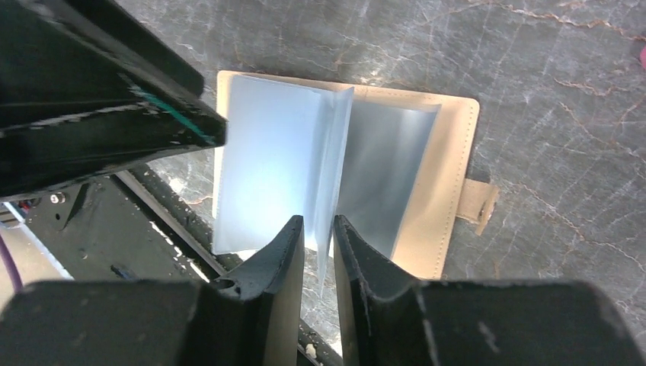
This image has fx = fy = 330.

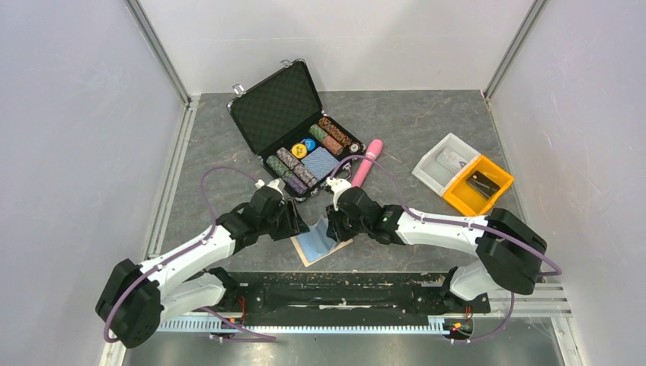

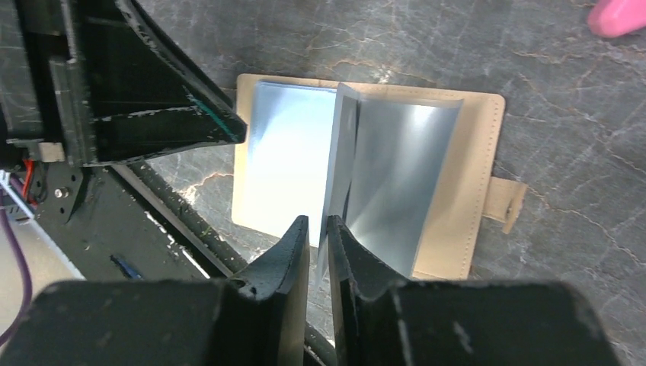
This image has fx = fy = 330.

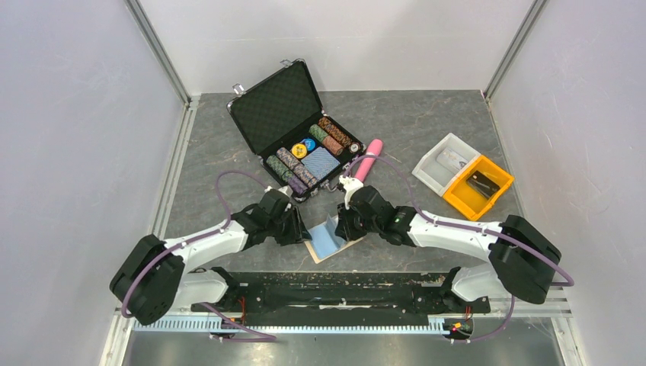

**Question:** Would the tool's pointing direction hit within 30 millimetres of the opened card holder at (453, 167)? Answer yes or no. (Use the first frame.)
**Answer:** No

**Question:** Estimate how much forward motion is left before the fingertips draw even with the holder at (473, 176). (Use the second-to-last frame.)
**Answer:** 31 millimetres

